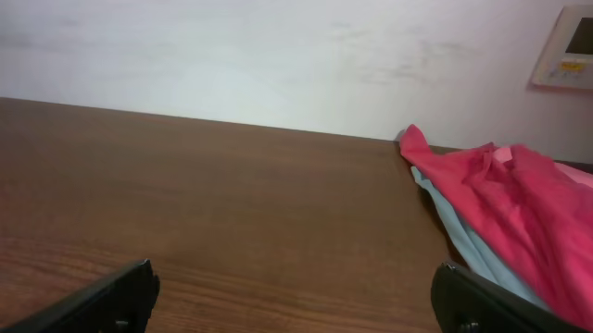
### Distance, please: fingertips to the grey-blue garment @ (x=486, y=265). (in centimetres)
approximately 31.6cm

### Along the approach axis only, how far from the fingertips to the cloth @ (x=525, y=207) in centimetres?
approximately 22.8cm

### In which direction and by how much should the end effector translate sideways to align with the cloth @ (x=525, y=207) in centimetres?
right: 27.1cm

